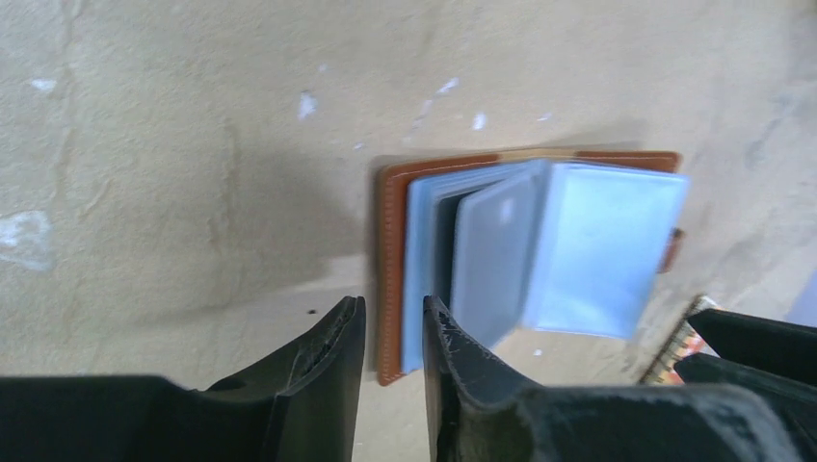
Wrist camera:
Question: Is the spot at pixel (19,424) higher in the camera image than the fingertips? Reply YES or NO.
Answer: NO

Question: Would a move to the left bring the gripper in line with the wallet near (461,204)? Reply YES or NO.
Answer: NO

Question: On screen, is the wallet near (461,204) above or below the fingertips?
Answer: above

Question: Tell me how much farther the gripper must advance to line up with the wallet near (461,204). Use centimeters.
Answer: ~3.3 centimeters

